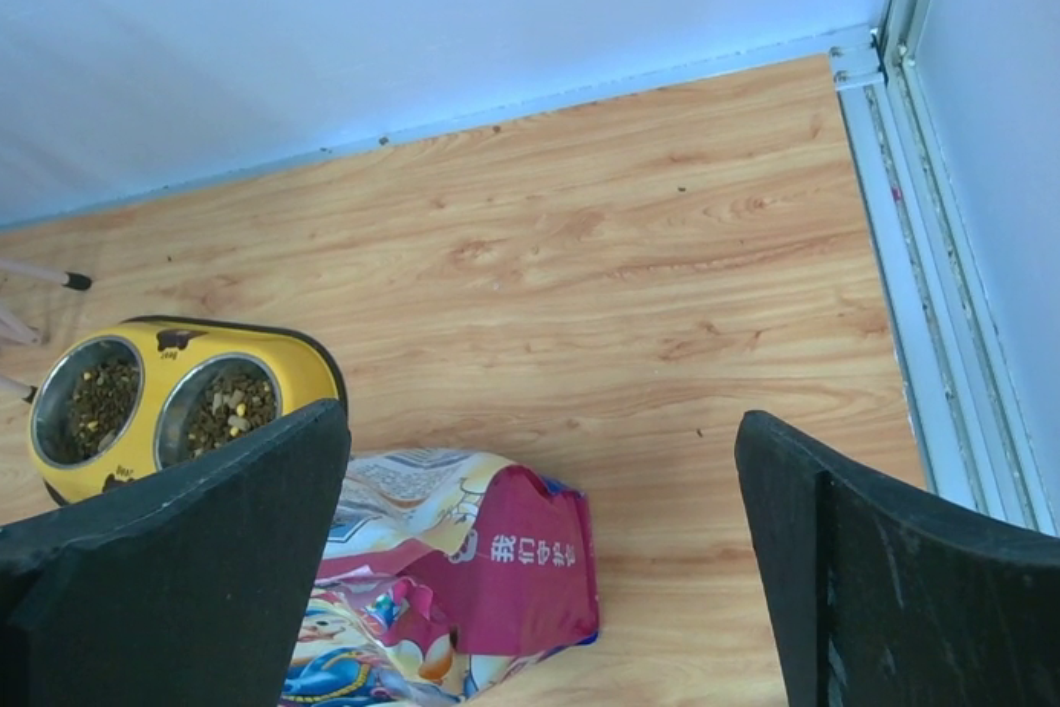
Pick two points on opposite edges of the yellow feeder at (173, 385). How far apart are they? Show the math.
Physical span ≈ 30.6 cm
Opposite edges: (29, 436), (309, 338)
Apparent span = sqrt((309 - 29)^2 + (436 - 338)^2) = 297 px
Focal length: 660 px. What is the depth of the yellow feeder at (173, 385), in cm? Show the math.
Depth = focal length * physical span / apparent span = 660 * 30.6 / 297 = 68.0 cm
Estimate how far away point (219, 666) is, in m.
0.094
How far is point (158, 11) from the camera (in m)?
0.588
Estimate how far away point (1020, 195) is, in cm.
46.6
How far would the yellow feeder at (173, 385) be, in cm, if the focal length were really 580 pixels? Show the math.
Depth = focal length * physical span / apparent span = 580 * 30.6 / 297 = 59.8 cm
